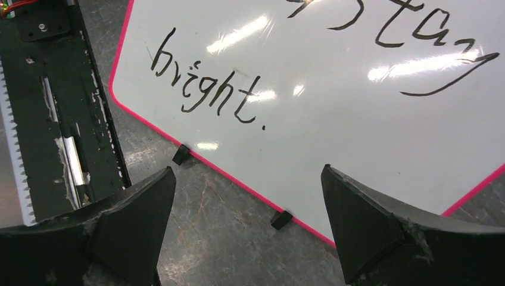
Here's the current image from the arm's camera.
(1) In this picture, the whiteboard at [292, 86] is left of the gripper or right? Tell me briefly.
Solution: I'm going with right.
(2) how far till the fingertips are even with the whiteboard at [292, 86]
Tell me briefly.
Solution: 14 centimeters.
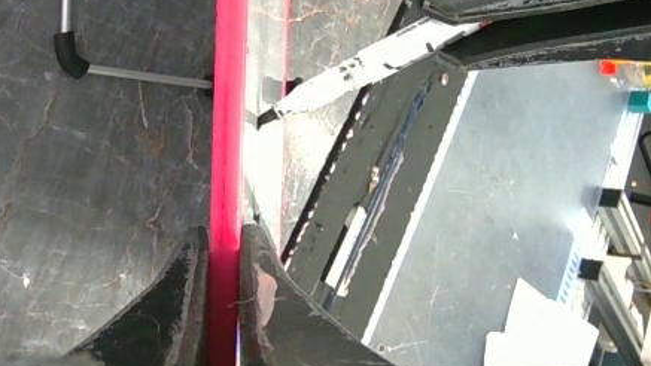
(3) In this picture, the marker at [425, 36] is left of the gripper or right? Tell me briefly.
Solution: I'm going with right.
(4) how far till the fingertips are even with the marker at [425, 36]
Tell me briefly.
Solution: 6 centimeters.
